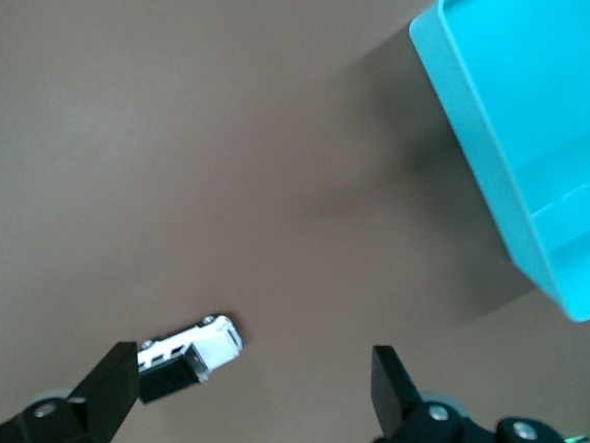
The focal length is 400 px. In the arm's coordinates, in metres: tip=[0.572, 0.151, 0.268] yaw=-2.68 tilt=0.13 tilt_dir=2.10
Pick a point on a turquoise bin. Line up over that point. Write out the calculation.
Turquoise bin: at (514, 40)
Where the gripper would land: (269, 200)
Error right in the image ≈ 0.245 m
Error up in the image ≈ 0.161 m
Image right, in the arm's axes = (cos(yaw), sin(yaw)) = (cos(-2.68), sin(-2.68)) = (-0.895, -0.445)
Image up, in the arm's axes = (-sin(yaw), cos(yaw)) = (0.445, -0.895)
Move = error right · image right + error up · image up = 0.245 · (-0.895, -0.445) + 0.161 · (0.445, -0.895) = (-0.148, -0.253) m
New position = tip + move = (0.572, 0.151) + (-0.148, -0.253) = (0.424, -0.102) m
Distance to move = √((-0.148)² + (-0.253)²) = 0.293 m
Lined up before the move (within 0.02 m)? 0.293 ≥ 0.02, so no
